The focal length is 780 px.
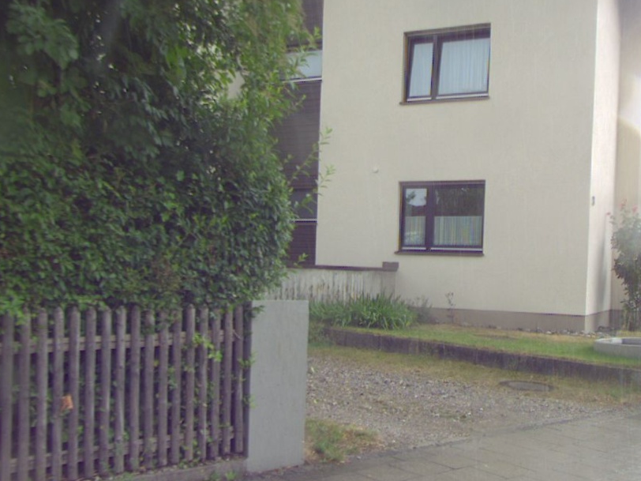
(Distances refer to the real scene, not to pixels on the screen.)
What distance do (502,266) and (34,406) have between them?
459 inches

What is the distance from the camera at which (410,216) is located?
1605cm

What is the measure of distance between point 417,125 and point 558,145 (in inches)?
111

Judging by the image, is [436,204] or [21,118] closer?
[21,118]

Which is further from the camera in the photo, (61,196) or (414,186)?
(414,186)

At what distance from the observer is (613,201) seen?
16984mm

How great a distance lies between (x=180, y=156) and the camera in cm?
568

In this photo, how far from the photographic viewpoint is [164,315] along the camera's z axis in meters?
4.98

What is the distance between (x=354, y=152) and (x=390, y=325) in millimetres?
4729

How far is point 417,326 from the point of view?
13.0 meters

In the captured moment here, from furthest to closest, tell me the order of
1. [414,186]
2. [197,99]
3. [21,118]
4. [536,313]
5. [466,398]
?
1. [414,186]
2. [536,313]
3. [466,398]
4. [197,99]
5. [21,118]

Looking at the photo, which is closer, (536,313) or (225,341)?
(225,341)

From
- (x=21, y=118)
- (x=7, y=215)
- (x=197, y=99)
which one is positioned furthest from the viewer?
(x=197, y=99)

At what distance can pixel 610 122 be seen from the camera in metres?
16.1

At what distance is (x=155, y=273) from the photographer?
5.00 meters

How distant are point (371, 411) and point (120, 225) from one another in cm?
351

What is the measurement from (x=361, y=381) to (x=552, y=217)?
6811mm

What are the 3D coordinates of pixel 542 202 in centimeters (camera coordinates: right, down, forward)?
(416, -67, 1462)

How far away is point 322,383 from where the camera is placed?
898 centimetres

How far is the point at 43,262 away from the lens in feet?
15.1

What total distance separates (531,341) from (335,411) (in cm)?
530

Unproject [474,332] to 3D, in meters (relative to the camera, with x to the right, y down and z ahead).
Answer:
(2.54, 1.44, 12.72)

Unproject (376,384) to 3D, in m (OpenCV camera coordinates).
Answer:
(0.66, 1.64, 9.17)
